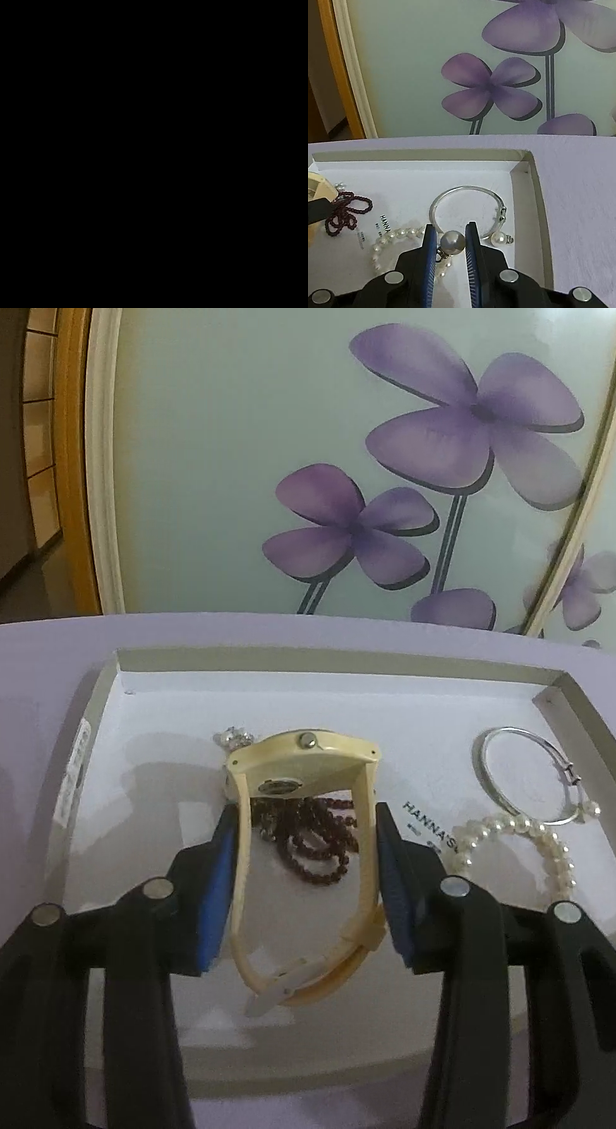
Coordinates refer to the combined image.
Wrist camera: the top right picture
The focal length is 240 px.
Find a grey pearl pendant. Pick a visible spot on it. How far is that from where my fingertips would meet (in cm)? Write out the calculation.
Where the fingertips would meet: pixel (453, 237), depth ≈ 12.9 cm
Grey pearl pendant: pixel (451, 241), depth ≈ 11.8 cm
Forward = object depth - fingertip depth = 11.8 - 12.9 = -1.1 cm
Right of the fingertips ≈ -0.1 cm
Down from the fingertips ≈ 0.0 cm
Distance = √(forward² + right² + down²) = √((-1.1)² + (-0.1)² + 0.0²) = 1.1 cm
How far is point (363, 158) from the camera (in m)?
0.29
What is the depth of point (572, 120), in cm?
63.3
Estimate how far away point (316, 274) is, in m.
0.18
